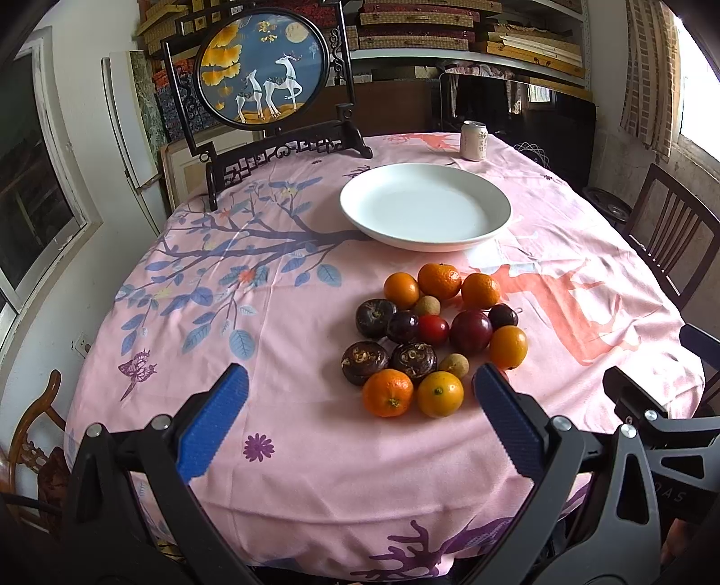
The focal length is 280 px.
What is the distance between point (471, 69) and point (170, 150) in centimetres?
164.4

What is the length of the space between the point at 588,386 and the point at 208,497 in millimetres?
341

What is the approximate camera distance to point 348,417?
203 mm

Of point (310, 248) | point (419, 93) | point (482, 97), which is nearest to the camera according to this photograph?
point (310, 248)

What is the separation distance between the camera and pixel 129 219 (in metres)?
1.020

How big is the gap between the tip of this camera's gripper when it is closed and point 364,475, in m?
0.103

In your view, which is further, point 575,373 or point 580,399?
point 575,373

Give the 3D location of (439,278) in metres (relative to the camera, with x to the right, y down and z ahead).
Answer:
(0.078, -0.006, 0.262)

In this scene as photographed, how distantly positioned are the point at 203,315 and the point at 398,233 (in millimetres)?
272

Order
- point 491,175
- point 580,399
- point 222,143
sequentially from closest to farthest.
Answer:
point 580,399 → point 491,175 → point 222,143

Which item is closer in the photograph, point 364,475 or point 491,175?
point 364,475

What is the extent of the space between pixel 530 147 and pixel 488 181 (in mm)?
1085

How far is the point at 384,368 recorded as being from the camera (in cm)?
21.9

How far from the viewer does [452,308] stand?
0.898 ft

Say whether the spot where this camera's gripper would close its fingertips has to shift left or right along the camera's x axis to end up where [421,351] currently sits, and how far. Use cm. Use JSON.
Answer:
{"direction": "right", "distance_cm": 5.2}

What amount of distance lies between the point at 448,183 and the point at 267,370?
41.5 centimetres

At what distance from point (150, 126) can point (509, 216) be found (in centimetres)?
176.6

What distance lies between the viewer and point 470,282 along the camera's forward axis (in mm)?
255

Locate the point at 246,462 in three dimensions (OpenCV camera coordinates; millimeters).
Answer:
(-91, 141, 173)

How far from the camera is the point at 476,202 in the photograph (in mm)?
409

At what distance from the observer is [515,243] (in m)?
0.338

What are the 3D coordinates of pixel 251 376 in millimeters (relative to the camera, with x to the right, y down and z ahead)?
(-102, 86, 236)

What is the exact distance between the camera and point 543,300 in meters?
0.264

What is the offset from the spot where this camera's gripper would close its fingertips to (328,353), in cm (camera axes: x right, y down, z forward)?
(-2.9, 2.9, 12.0)

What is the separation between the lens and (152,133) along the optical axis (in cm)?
106.7

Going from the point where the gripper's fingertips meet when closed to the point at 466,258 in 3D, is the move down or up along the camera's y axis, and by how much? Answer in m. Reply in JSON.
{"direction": "up", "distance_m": 0.068}
